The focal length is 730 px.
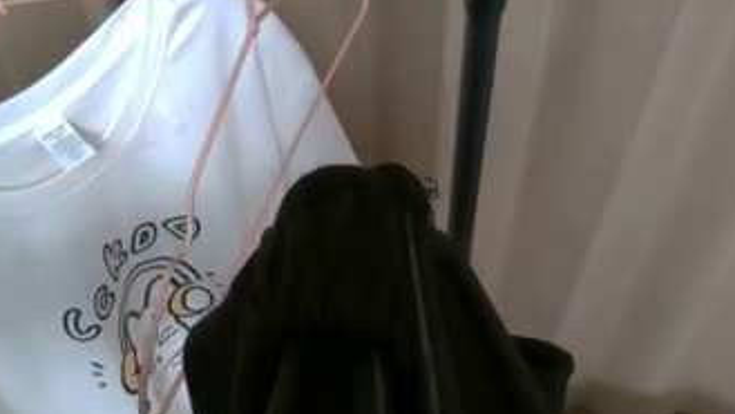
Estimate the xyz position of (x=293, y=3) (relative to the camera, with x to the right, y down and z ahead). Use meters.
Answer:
(-0.084, -0.232, 0.868)

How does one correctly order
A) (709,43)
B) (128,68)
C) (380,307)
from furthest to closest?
1. (709,43)
2. (128,68)
3. (380,307)

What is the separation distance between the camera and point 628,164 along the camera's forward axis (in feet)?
3.097

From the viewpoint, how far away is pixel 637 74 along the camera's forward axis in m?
0.862

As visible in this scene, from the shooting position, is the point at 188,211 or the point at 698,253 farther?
the point at 698,253

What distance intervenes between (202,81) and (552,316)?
80.0 cm

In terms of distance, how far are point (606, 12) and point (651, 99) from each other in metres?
0.113

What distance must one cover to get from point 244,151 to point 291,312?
575 mm

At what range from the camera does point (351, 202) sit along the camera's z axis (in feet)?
0.368

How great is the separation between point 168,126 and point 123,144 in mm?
39

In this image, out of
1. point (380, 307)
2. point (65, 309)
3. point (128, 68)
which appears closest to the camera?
point (380, 307)

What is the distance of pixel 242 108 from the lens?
63.3 centimetres

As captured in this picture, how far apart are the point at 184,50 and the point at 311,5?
1.095 feet

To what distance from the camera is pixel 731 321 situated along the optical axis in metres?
1.161

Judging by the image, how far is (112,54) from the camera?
543 mm

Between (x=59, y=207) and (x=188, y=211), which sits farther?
(x=188, y=211)

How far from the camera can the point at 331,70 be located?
879 millimetres

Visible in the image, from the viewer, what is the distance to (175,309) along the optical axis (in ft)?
2.494

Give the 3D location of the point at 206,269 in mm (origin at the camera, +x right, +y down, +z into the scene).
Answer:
(-158, 63, 720)

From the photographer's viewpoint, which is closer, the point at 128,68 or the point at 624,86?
the point at 128,68

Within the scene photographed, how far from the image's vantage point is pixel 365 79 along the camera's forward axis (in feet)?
3.257

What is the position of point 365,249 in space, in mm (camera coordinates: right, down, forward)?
(0, 6, 104)

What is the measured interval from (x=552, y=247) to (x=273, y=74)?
2.072ft
